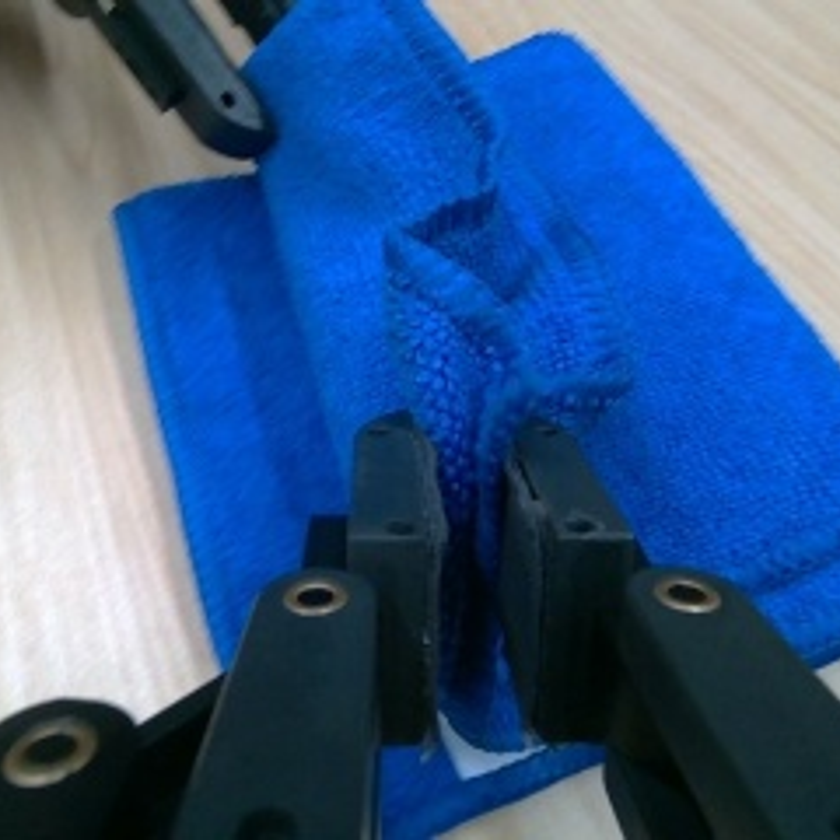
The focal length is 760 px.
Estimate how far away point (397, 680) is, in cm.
7.4
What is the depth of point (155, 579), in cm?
14.6
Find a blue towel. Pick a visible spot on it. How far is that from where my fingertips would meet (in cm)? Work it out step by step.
Where the fingertips would meet: at (454, 464), depth ≈ 11.2 cm
Blue towel: at (470, 264), depth ≈ 11.7 cm
Ahead = object depth - fingertip depth = 11.7 - 11.2 = 0.5 cm
Right of the fingertips ≈ 0.3 cm
Down from the fingertips ≈ -3.0 cm
Total distance = sqrt(ahead^2 + right^2 + down^2) = sqrt(0.5^2 + 0.3^2 + (-3.0)^2) = 3.1 cm
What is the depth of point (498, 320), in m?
0.102
